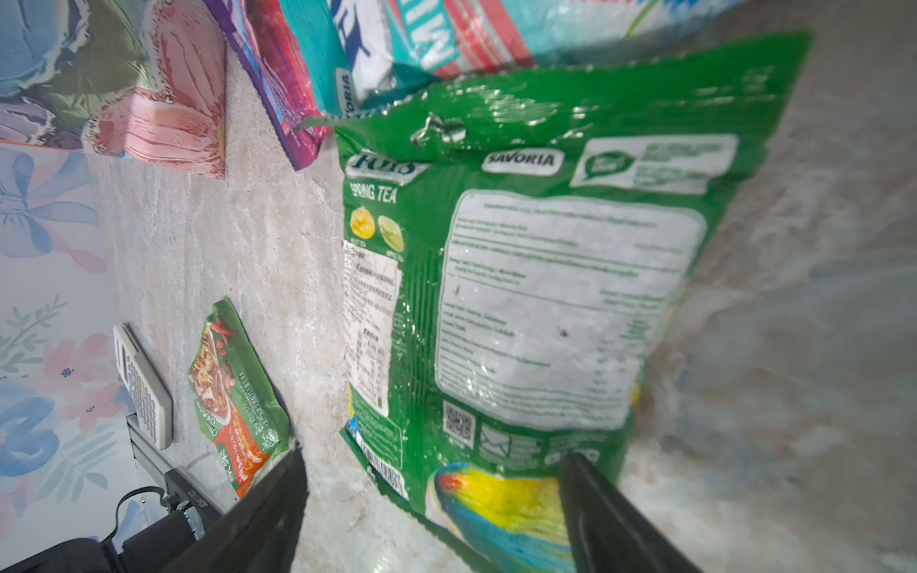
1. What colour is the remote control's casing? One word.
White
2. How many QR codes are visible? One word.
One
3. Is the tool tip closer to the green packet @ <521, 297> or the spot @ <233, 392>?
the green packet
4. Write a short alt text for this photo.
A gripper reaches over a green Savoria packet lying on a marbled surface, with other packets nearby.
